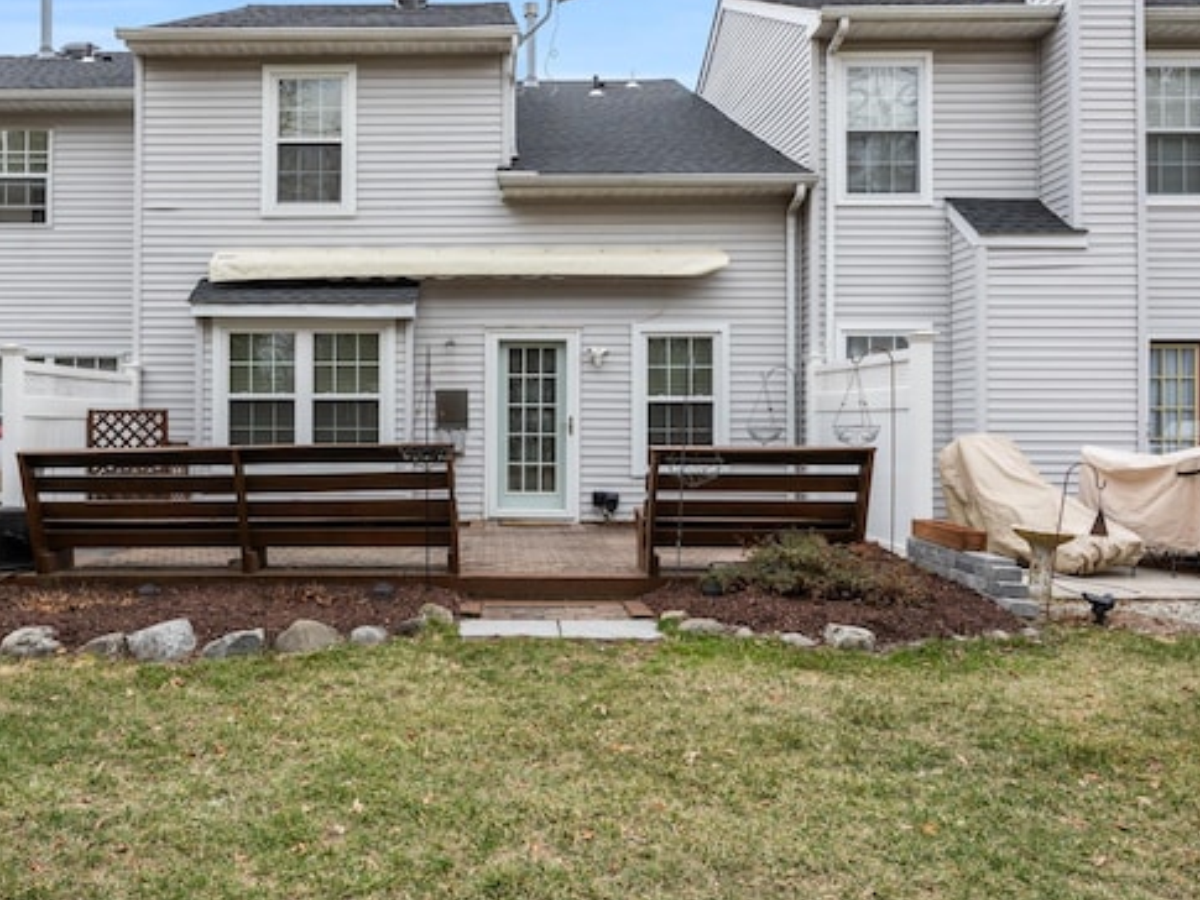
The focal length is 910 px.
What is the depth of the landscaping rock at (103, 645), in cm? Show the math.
Edge pixels: (77, 650), (128, 650)
Physical span ≈ 29.4 cm
Span in pixels = 128 − 77 = 51 px
Depth = focal length × physical span / span in pixels = 910 × 29.4 / 51 = 524.6 cm
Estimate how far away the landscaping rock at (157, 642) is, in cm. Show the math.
Edge pixels: (127, 650), (196, 635)
Physical span ≈ 40.5 cm
Span in pixels = √((196 − 127)² + (650 − 635)²) = 71 px
Depth = focal length × physical span / span in pixels = 910 × 40.5 / 71 = 519.1 cm
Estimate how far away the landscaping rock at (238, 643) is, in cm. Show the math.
Edge pixels: (201, 649), (267, 642)
Physical span ≈ 38.3 cm
Span in pixels = √((267 − 201)² + (649 − 642)²) = 66 px
Depth = focal length × physical span / span in pixels = 910 × 38.3 / 66 = 528.1 cm
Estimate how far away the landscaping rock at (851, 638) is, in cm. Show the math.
Edge pixels: (820, 634), (876, 639)
Physical span ≈ 32.8 cm
Span in pixels = √((876 − 820)² + (639 − 634)²) = 56 px
Depth = focal length × physical span / span in pixels = 910 × 32.8 / 56 = 533.0 cm
